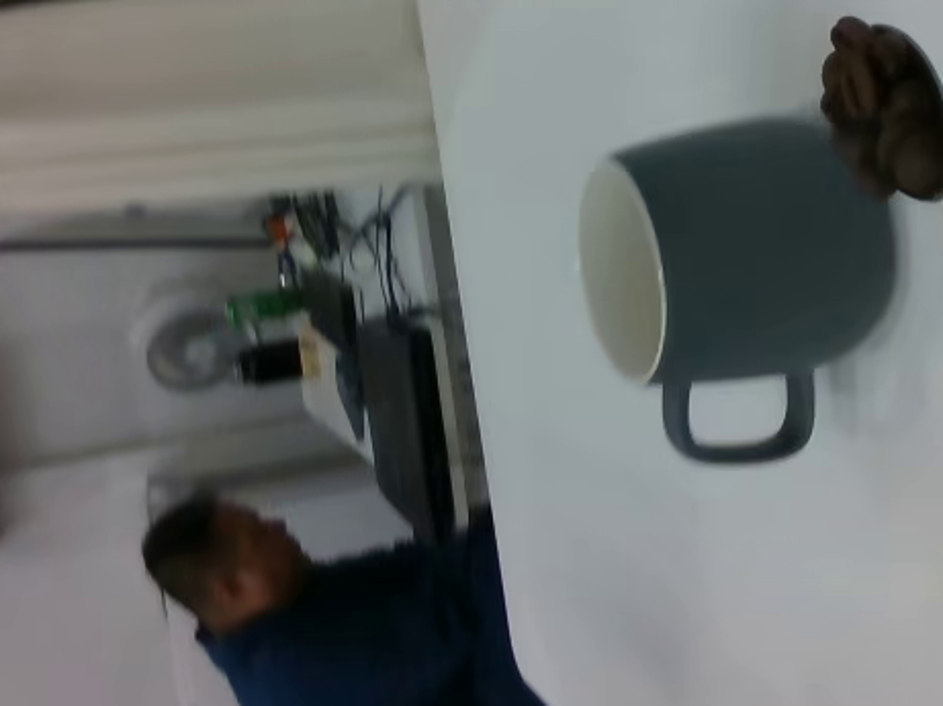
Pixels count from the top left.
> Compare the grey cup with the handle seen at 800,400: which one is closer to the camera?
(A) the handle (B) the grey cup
B
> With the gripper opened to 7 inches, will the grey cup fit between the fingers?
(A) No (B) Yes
B
